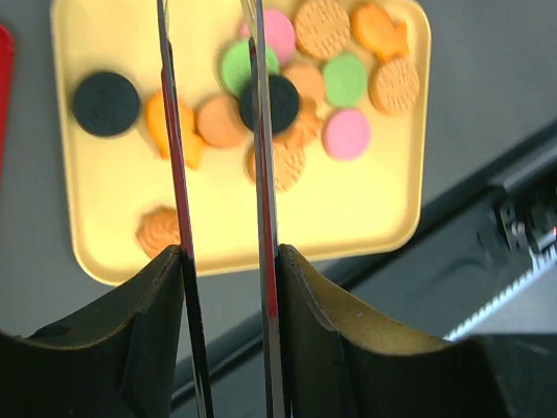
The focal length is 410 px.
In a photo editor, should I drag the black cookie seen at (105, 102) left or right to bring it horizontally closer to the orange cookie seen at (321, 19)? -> Right.
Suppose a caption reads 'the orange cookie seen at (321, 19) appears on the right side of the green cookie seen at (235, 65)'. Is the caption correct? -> Yes.
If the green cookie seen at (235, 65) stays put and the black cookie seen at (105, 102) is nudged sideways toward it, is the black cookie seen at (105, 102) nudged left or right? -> Right.
